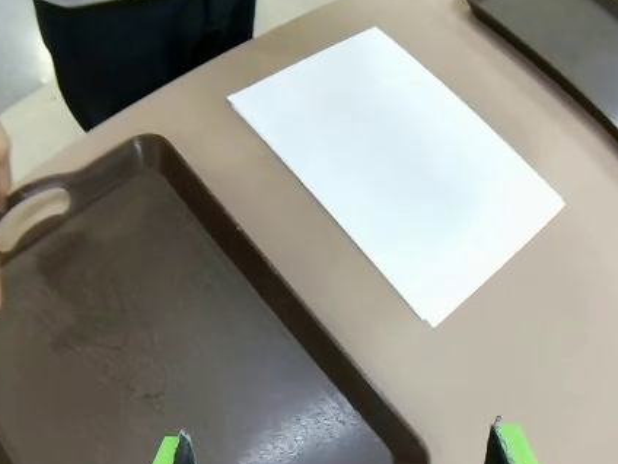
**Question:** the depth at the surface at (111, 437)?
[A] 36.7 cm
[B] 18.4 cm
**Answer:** [A] 36.7 cm

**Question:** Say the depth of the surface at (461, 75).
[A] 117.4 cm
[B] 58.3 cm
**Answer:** [B] 58.3 cm

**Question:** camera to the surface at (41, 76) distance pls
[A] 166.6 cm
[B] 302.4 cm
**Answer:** [A] 166.6 cm

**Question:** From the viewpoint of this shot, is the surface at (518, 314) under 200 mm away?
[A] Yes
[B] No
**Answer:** [B] No

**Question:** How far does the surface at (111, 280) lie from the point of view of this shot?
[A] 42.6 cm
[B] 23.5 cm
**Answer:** [A] 42.6 cm

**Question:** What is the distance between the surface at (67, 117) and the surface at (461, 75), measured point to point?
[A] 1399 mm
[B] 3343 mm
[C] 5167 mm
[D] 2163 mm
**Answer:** [A] 1399 mm

